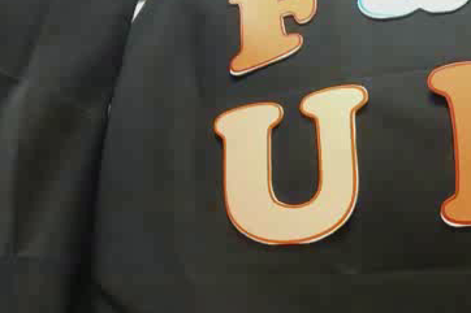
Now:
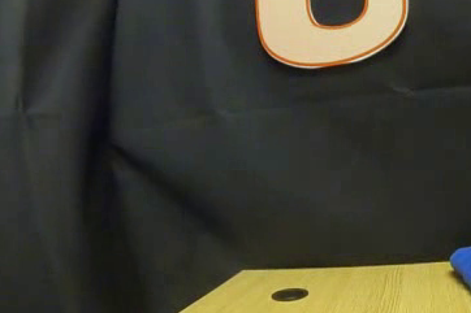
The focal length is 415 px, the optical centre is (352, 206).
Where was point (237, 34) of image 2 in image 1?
[207, 196]
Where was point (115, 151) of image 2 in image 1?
[96, 291]
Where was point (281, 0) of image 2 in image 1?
[246, 171]
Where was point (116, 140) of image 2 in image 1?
[98, 282]
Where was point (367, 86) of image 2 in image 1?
[320, 265]
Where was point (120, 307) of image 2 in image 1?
out of view
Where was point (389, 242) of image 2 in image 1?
out of view
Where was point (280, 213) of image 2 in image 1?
out of view
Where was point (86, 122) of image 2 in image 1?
[70, 267]
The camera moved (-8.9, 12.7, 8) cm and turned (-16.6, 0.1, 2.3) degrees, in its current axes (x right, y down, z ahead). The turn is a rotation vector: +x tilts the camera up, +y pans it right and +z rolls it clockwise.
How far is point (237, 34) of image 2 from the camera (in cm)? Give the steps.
In image 1: (207, 196)
Lens distortion: too large to triangulate
Depth ≈ 70.1 cm
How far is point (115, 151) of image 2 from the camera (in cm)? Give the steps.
In image 1: (96, 291)
Lens distortion: too large to triangulate
Depth ≈ 75.0 cm
